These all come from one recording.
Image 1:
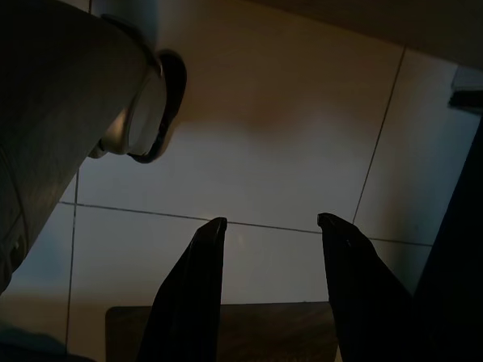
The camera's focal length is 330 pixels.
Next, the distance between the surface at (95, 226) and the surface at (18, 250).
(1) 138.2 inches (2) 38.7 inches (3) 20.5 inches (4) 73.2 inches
3

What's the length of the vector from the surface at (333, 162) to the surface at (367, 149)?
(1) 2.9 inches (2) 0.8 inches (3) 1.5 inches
1

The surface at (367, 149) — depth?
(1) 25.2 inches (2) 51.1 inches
1

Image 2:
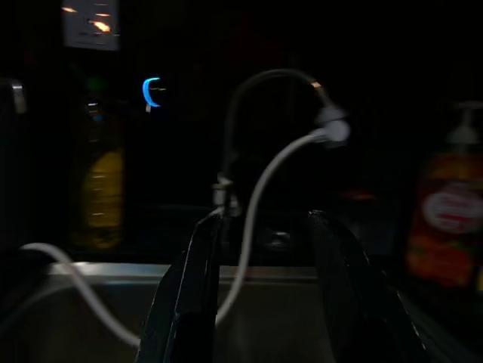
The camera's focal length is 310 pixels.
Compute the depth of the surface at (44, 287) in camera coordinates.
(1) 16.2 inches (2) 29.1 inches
1

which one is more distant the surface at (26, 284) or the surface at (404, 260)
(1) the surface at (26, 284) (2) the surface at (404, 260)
2

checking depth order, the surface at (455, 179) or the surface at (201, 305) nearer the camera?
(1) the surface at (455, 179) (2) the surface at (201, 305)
2

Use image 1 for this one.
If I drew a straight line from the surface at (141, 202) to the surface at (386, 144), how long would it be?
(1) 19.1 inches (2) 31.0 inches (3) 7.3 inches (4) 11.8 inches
1

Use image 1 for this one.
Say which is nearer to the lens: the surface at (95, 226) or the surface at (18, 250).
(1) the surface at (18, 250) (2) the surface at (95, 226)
1

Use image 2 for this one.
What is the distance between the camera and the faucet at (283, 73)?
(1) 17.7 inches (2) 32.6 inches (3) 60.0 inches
1

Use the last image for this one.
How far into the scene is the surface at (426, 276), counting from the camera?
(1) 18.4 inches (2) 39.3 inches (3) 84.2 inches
1

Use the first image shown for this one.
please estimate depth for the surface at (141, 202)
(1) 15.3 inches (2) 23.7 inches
2

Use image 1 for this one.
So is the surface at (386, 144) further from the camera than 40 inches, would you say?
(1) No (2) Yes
1

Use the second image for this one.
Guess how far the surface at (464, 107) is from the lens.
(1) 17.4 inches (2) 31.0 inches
1

